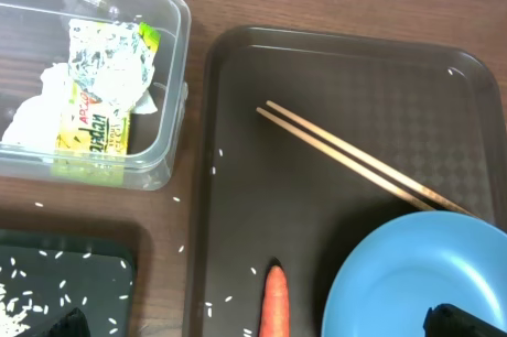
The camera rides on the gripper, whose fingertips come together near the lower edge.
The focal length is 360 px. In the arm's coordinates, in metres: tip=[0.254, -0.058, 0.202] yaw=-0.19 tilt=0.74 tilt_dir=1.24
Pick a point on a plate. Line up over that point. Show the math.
Plate: at (435, 259)
Where the gripper would land: (222, 306)
Offset right in the picture ≈ 0.184 m
Offset up in the picture ≈ 0.043 m
Picture right, in the arm's axes = (cos(yaw), sin(yaw)) = (cos(-0.19), sin(-0.19)) = (0.982, -0.189)
Picture up, in the arm's axes = (-sin(yaw), cos(yaw)) = (0.189, 0.982)
Move = offset right × picture right + offset up × picture up = 0.184 × (0.982, -0.189) + 0.043 × (0.189, 0.982) = (0.189, 0.007) m
Goal = tip + move = (0.254, -0.058) + (0.189, 0.007) = (0.443, -0.051) m
Distance to move = √(0.189² + 0.007²) = 0.189 m
Already lined up (within 0.02 m)? 0.189 ≥ 0.02, so no
